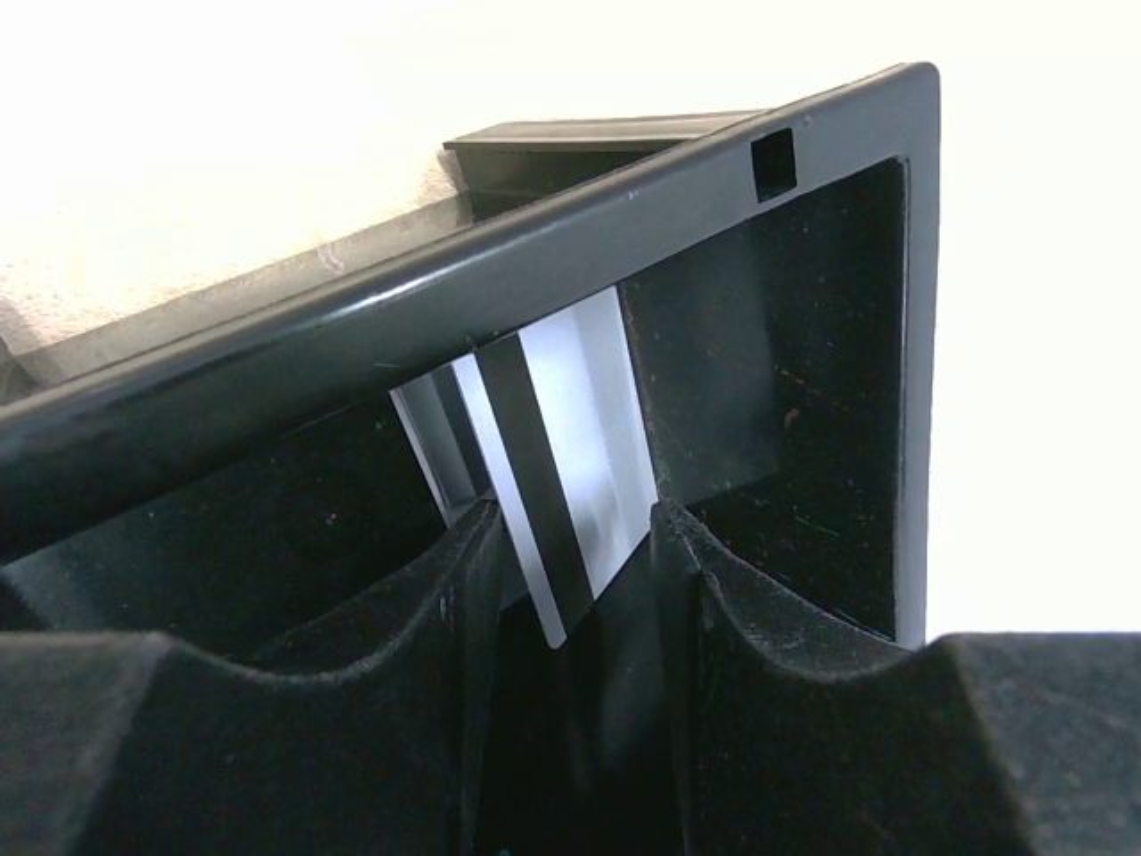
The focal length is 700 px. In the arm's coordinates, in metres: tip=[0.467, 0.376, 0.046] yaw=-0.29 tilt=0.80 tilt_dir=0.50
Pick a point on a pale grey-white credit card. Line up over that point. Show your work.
Pale grey-white credit card: at (580, 428)
Going straight down, the gripper lands at: (536, 486)
Gap right in the image ≈ 0.014 m
Gap up in the image ≈ 0.010 m
Image right, in the arm's axes = (cos(yaw), sin(yaw)) = (cos(-0.29), sin(-0.29)) = (0.958, -0.286)
Image up, in the arm's axes = (-sin(yaw), cos(yaw)) = (0.286, 0.958)
Move = gap right × image right + gap up × image up = 0.014 × (0.958, -0.286) + 0.010 × (0.286, 0.958) = (0.016, 0.006) m
Goal = tip + move = (0.467, 0.376) + (0.016, 0.006) = (0.483, 0.382) m
Length of the move = √(0.016² + 0.006²) = 0.017 m
Lined up already (within 0.02 m)? 0.017 < 0.02, so yes
